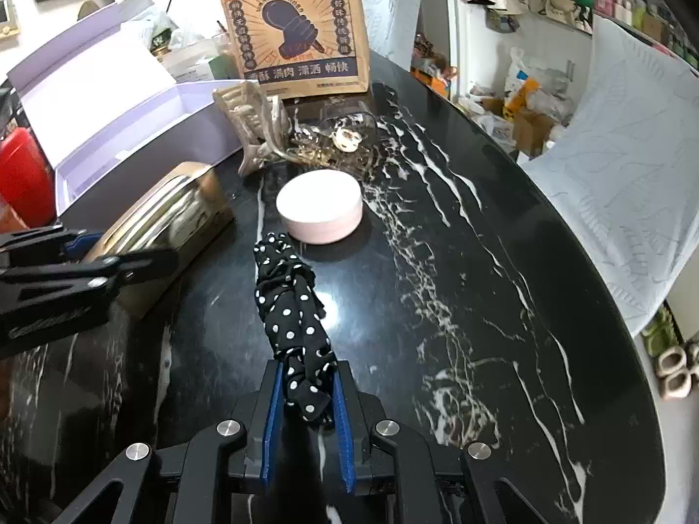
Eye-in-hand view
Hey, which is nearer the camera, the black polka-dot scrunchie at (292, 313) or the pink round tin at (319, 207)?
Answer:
The black polka-dot scrunchie
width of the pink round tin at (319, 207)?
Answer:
Approximately 4.7 cm
